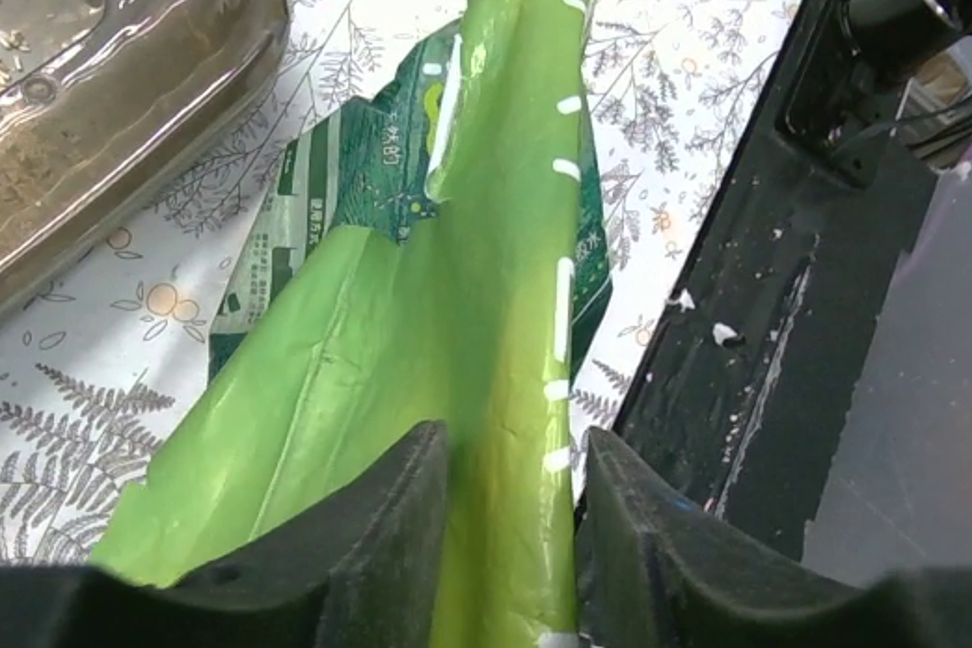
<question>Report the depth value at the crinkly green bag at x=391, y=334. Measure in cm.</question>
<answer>17.0 centimetres</answer>
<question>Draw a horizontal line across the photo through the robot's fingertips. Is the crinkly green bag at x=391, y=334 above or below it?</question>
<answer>above</answer>
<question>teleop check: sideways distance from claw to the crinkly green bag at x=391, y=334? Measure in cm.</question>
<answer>2.9 centimetres left</answer>
